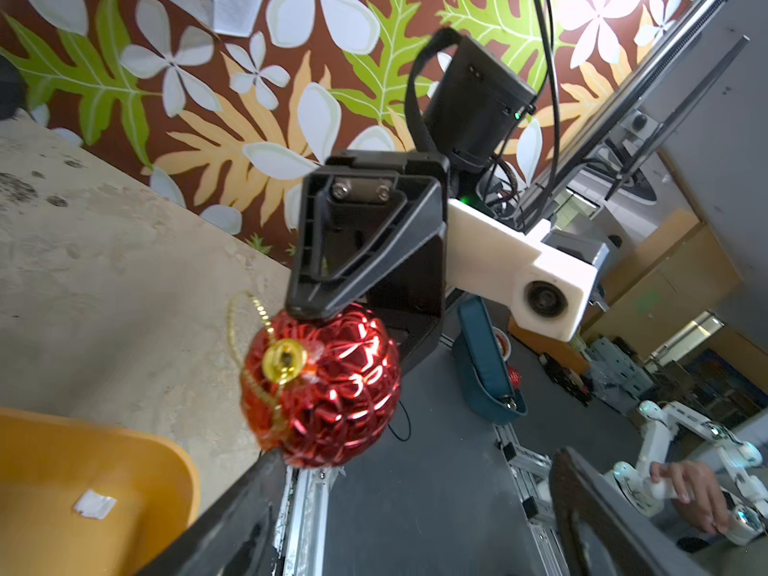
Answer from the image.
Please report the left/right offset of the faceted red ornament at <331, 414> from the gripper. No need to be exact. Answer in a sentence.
Measured left/right from the fingertips, the faceted red ornament at <331, 414> sits 3cm to the left.
